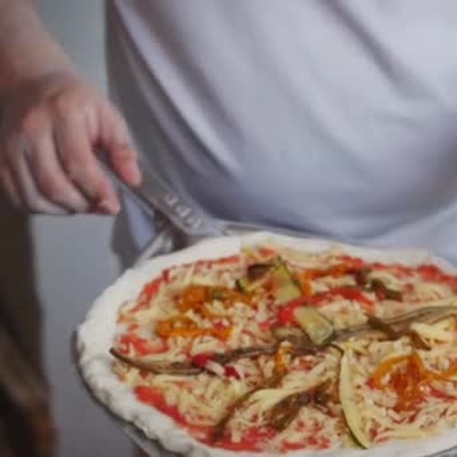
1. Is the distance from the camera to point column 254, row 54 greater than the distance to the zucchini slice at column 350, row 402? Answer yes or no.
yes
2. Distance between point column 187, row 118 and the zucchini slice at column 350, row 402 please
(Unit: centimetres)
35cm
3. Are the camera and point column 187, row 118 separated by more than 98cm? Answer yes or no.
yes
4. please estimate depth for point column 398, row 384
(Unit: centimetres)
133cm
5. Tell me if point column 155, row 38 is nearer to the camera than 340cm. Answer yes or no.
yes
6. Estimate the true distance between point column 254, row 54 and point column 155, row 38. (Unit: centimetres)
8cm
